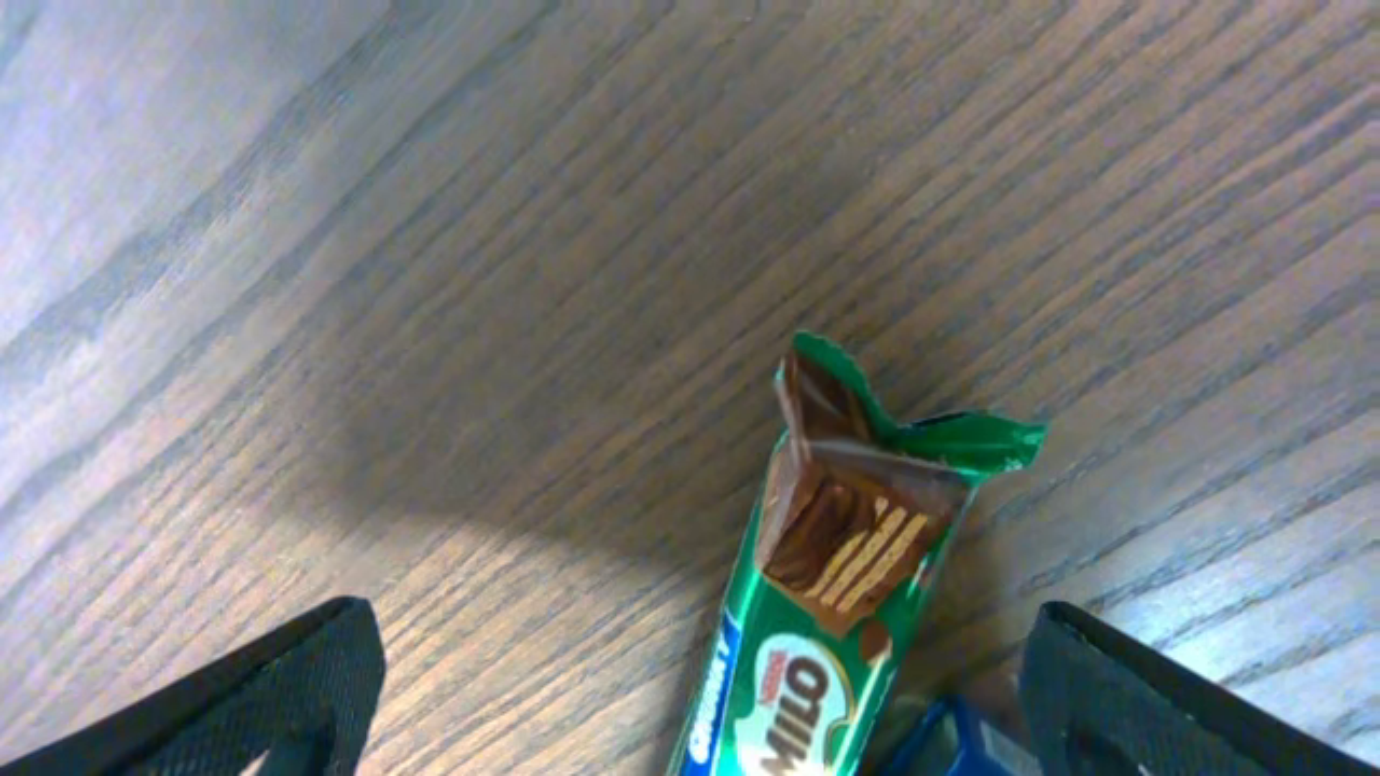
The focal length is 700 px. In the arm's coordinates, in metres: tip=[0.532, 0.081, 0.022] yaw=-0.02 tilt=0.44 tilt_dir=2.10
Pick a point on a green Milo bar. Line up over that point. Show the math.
Green Milo bar: at (831, 572)
Where the gripper would land: (713, 595)
Error right in the picture ≈ 0.018 m
Error up in the picture ≈ 0.007 m
Picture right, in the arm's axes = (cos(yaw), sin(yaw)) = (cos(-0.02), sin(-0.02)) = (1.000, -0.020)
Picture up, in the arm's axes = (-sin(yaw), cos(yaw)) = (0.020, 1.000)
Move = error right · picture right + error up · picture up = 0.018 · (1.000, -0.020) + 0.007 · (0.020, 1.000) = (0.018, 0.007) m
Goal = tip + move = (0.532, 0.081) + (0.018, 0.007) = (0.550, 0.088) m
Distance to move = √(0.018² + 0.007²) = 0.019 m
Already lined up (within 0.02 m)? 0.019 < 0.02, so yes
